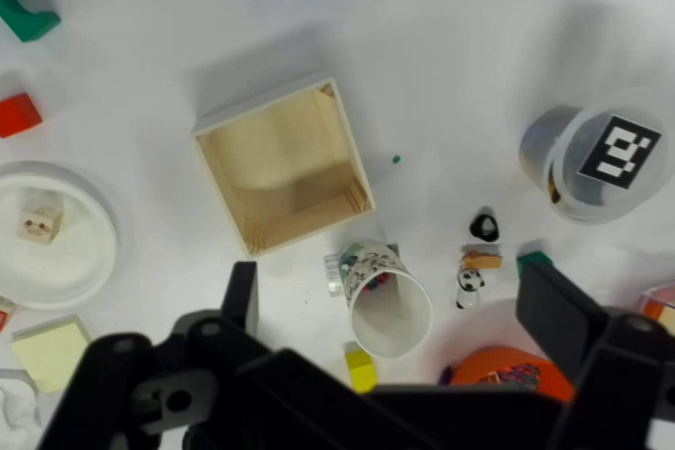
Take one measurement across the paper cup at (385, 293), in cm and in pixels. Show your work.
Real size ≈ 11.7 cm
Edge pixels: (373, 240), (400, 357)
Apparent size = √((400 - 373)² + (357 - 240)²) = 120 px
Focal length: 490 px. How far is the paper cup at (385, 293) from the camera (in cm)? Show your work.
Depth = focal length · real size / apparent size = 490 · 11.7 / 120 = 47.8 cm
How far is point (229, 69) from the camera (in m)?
0.458
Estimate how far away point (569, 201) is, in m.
0.453
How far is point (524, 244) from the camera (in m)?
0.564
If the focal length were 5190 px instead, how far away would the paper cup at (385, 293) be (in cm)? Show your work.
Depth = focal length · real size / apparent size = 5190 · 11.7 / 120 = 506.0 cm
